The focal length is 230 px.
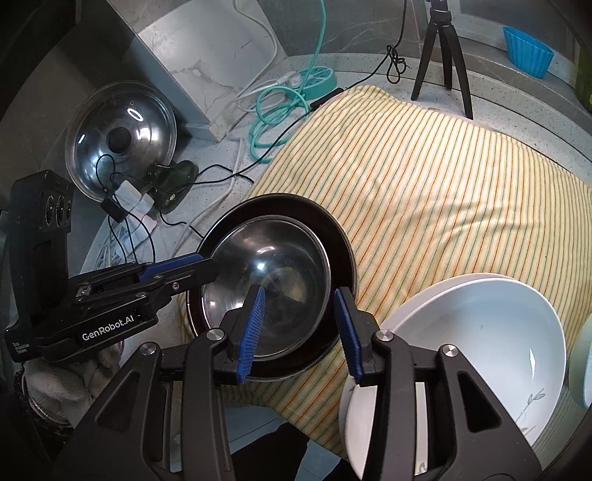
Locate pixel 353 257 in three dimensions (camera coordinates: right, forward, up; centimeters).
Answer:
(3.4, 13.5, -1.4)

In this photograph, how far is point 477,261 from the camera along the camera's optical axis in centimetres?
16.0

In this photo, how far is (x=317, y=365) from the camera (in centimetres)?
18.1

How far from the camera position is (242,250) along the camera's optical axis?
0.183m

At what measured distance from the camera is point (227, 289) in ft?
0.584

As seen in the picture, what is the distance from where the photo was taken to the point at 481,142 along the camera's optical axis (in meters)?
0.204

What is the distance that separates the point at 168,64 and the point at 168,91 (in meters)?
0.093

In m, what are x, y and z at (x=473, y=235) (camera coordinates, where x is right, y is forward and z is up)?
(0.167, 0.170, -0.001)

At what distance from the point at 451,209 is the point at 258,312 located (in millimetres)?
199

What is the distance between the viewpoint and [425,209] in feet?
0.653

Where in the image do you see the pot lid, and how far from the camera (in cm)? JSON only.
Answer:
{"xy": [122, 141], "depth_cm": 36.1}

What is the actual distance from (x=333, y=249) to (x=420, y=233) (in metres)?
0.105

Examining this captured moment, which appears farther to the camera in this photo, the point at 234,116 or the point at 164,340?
the point at 234,116

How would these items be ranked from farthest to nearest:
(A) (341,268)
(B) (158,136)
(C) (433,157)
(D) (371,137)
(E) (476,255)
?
(B) (158,136) > (D) (371,137) > (C) (433,157) > (E) (476,255) > (A) (341,268)

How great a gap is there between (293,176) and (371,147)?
0.346 feet

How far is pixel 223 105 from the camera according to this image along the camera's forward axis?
436 millimetres

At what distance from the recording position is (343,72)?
427 mm
